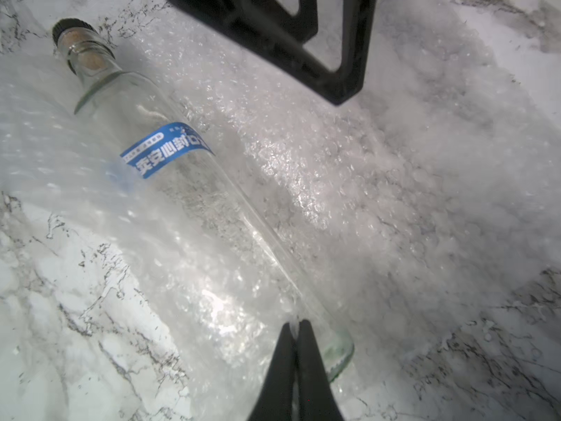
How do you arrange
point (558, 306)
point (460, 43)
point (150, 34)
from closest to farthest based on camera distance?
point (558, 306) < point (460, 43) < point (150, 34)

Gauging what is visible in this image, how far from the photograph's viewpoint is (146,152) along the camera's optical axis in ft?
0.549

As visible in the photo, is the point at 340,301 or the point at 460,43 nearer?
the point at 340,301

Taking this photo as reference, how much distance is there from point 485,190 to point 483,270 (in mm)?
55

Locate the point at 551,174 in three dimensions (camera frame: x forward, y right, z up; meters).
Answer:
(0.164, 0.202, 0.025)

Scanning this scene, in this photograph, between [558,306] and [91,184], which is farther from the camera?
[91,184]

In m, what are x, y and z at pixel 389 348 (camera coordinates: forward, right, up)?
(0.156, 0.073, -0.086)

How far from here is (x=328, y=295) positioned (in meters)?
0.165

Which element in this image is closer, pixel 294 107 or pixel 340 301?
pixel 340 301

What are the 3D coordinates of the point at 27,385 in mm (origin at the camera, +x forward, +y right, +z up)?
(176, -173, -112)

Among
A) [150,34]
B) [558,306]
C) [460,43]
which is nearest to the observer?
[558,306]

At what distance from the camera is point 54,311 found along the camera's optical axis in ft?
0.600

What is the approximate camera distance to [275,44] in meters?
0.082

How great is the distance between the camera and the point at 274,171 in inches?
7.29

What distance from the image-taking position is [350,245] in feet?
0.556

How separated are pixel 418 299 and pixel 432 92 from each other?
0.500ft

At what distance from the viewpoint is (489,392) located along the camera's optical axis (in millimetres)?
145

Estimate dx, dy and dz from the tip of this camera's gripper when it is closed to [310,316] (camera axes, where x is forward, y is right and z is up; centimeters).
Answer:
(6.3, 1.5, -1.8)

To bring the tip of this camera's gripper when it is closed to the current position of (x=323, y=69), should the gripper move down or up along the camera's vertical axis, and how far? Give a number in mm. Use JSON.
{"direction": "up", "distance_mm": 103}

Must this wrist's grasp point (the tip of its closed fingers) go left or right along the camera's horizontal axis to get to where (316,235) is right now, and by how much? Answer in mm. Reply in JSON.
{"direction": "right", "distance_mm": 21}

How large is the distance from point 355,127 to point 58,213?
0.245 metres

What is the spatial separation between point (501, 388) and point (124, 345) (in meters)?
0.251

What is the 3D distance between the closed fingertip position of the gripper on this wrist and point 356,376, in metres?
0.091

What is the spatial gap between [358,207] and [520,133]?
139 mm

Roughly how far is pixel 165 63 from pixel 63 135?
0.103 metres

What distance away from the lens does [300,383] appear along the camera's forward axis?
0.070 meters

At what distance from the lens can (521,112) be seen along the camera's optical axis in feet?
0.571
